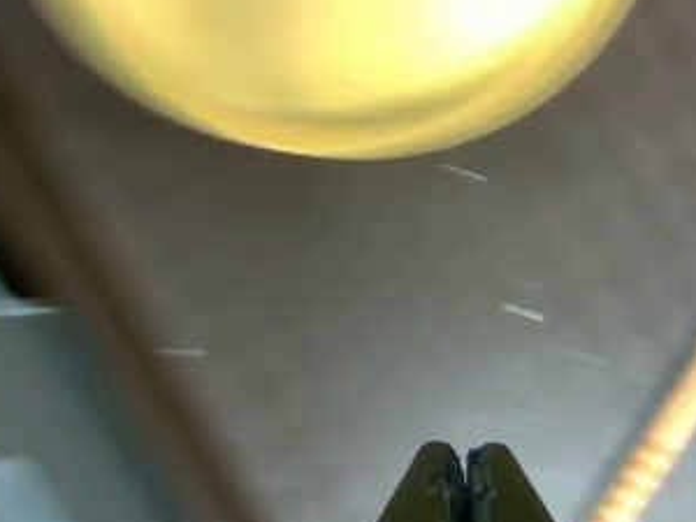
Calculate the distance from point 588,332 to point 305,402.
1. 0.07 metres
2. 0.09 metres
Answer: 2
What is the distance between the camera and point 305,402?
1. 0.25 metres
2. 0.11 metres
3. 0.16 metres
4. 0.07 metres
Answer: 1
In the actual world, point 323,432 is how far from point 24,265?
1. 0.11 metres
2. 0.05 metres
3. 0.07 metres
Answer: 1
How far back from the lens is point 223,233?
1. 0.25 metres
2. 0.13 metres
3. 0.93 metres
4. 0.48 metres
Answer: 1
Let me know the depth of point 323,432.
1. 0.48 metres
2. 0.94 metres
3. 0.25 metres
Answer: 3
